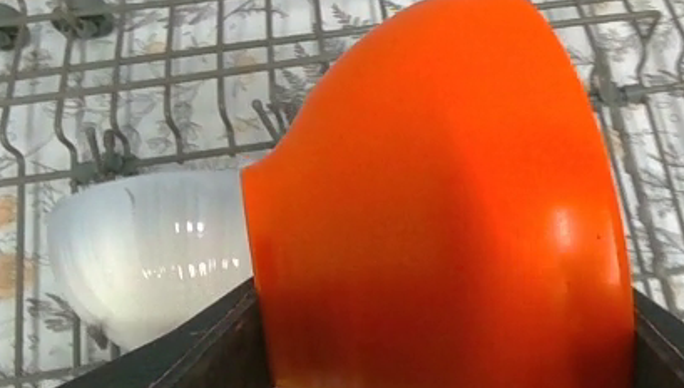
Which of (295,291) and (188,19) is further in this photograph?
(188,19)

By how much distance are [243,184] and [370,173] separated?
33mm

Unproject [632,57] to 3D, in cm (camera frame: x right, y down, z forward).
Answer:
(19.4, -9.1, 45.6)

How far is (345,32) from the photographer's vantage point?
46.9 cm

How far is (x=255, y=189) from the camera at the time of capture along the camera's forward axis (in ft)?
0.466

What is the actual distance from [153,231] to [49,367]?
0.174 m

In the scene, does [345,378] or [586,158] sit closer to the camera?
[586,158]

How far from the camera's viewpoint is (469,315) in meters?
0.109

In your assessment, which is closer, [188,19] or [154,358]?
[154,358]

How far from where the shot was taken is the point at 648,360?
0.102m

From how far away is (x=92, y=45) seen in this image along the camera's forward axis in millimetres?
489

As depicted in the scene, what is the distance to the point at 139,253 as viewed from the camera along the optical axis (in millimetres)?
293

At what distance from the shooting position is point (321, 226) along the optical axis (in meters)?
0.128

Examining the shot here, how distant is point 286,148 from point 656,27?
40.5 centimetres

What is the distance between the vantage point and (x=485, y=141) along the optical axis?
0.368ft

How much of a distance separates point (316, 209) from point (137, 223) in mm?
182

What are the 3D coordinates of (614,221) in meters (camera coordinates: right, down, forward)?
(0.042, 0.004, 0.106)

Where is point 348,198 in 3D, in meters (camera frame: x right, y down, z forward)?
(0.002, 0.001, 0.125)

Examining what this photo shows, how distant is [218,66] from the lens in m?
0.474

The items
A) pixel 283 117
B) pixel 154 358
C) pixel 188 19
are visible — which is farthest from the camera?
pixel 188 19

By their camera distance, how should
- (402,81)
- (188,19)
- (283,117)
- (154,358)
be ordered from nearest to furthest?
(154,358) → (402,81) → (283,117) → (188,19)

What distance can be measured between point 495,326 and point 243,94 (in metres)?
0.382

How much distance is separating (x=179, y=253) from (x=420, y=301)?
0.191 m
